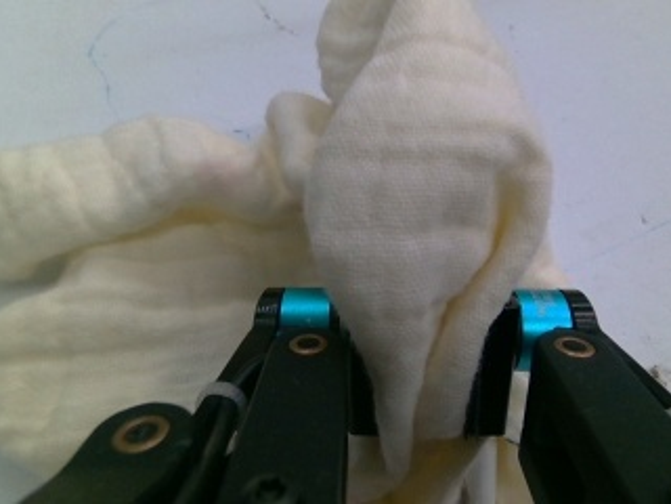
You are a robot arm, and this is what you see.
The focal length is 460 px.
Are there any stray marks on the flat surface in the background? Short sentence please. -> Yes, there are a few faint marks and lines on it.
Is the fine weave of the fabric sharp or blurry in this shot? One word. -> Sharp
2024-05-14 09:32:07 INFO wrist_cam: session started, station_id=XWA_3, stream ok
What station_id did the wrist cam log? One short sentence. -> The logged station_id is XWA_3.
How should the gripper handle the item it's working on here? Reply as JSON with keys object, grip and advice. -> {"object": "soft fabric", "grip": "light pinch on the bunched fold", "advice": "lift slowly and keep loose folds clear of the finger joints"}
How far away does the point at column 344, row 223 sit from the point where this was shot in cm? Roughly is fine. -> About 7 centimetres
How far back from the lens is the cream cloth at column 418, row 211 in cm? Roughly is fine. -> About 7 centimetres
